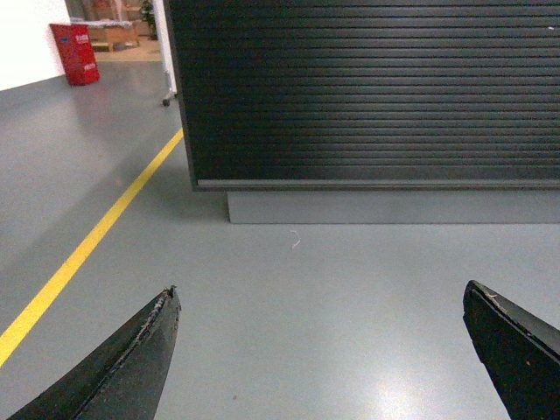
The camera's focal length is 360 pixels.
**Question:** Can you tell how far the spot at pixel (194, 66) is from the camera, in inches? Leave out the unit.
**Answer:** 36.5

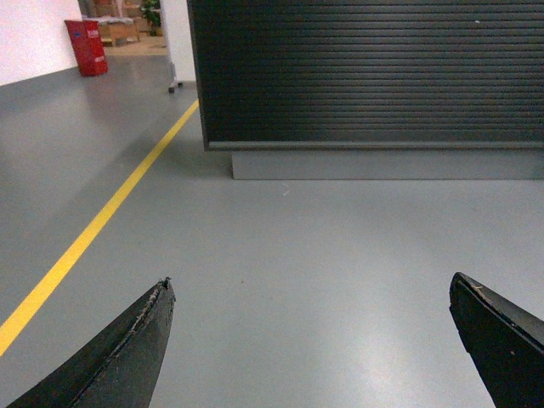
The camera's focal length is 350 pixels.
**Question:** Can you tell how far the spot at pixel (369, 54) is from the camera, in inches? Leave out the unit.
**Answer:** 45.2

